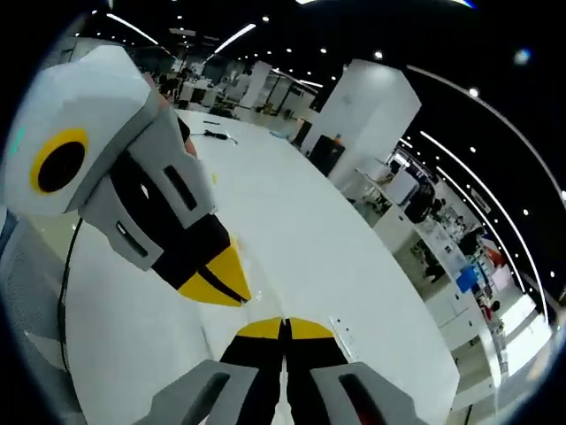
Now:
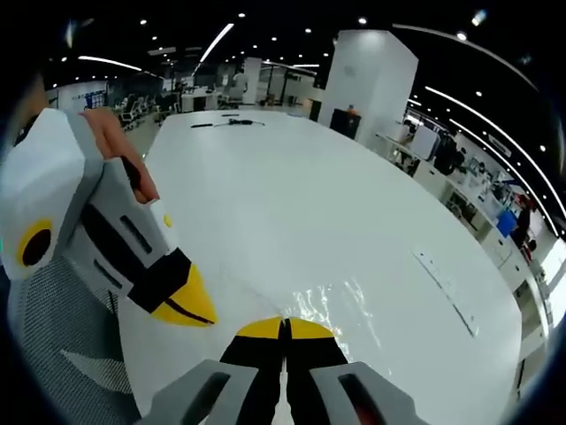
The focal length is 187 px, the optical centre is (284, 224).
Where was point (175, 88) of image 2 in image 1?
[181, 73]
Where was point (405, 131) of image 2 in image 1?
[385, 172]
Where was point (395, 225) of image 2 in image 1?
[321, 283]
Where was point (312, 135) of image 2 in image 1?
[281, 163]
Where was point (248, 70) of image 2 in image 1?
[256, 73]
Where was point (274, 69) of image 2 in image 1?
[281, 79]
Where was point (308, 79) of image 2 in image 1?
[309, 96]
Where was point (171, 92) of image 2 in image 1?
[176, 75]
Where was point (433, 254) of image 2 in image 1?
[355, 319]
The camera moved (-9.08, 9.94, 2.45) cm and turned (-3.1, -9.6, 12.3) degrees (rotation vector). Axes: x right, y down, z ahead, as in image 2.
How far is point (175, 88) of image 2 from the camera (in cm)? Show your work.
Same point in image 1: (181, 73)
Lens distortion: too large to triangulate
Depth ≈ 358.8 cm
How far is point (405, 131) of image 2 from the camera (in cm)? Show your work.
Same point in image 1: (385, 172)
Lens distortion: too large to triangulate
Depth ≈ 178.8 cm
